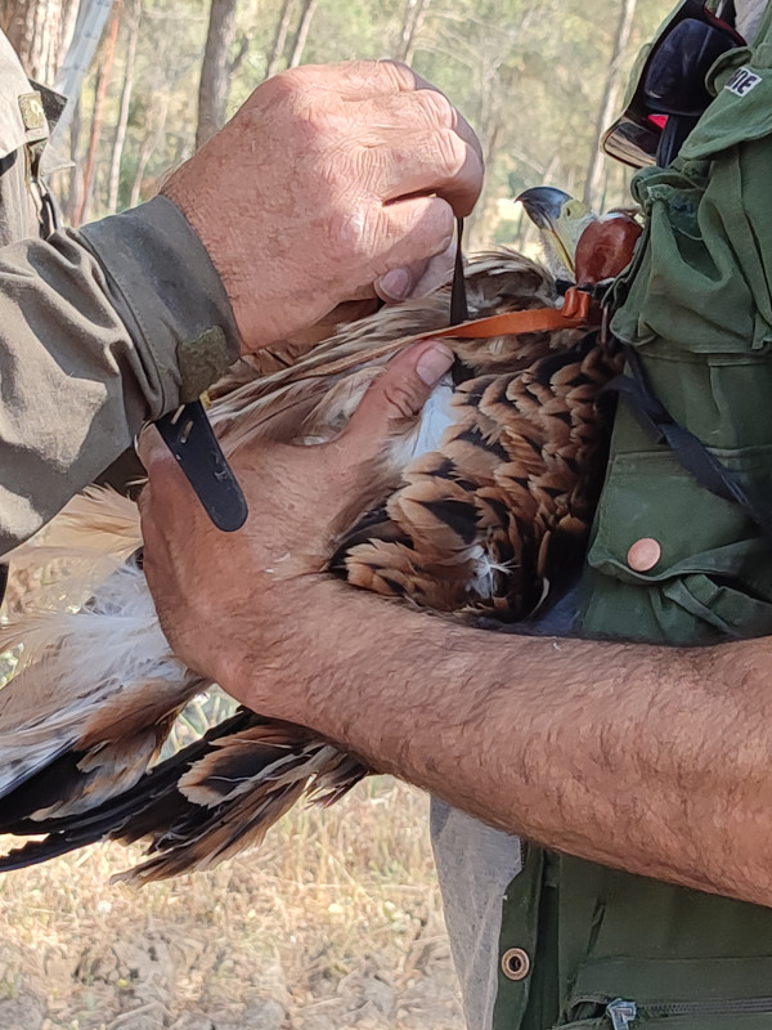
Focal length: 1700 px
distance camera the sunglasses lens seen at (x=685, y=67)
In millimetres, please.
723 mm.
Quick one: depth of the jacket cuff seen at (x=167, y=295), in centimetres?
67.0 cm.
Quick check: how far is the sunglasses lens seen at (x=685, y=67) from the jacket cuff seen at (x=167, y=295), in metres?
0.243 m.
